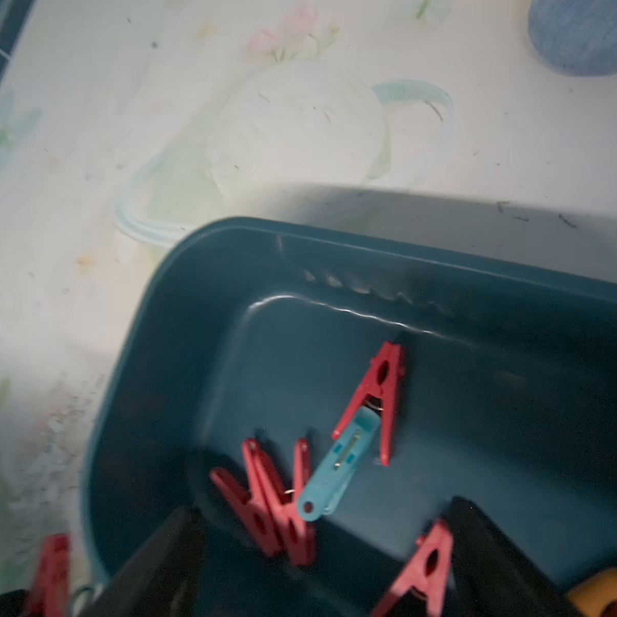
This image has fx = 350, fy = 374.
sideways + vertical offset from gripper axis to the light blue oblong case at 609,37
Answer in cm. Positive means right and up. 13.3, 12.5
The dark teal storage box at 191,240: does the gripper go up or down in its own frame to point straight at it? up
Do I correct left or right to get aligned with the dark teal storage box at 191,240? left
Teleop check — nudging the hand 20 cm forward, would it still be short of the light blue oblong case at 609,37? No.
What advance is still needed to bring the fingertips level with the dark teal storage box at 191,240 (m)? 0.104
